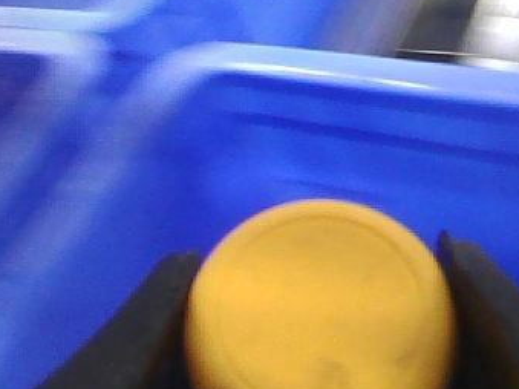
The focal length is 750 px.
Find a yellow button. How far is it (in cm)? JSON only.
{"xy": [320, 325], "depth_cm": 9.8}
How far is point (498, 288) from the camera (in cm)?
9.6
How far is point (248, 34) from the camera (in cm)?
45.5
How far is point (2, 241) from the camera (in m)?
0.312
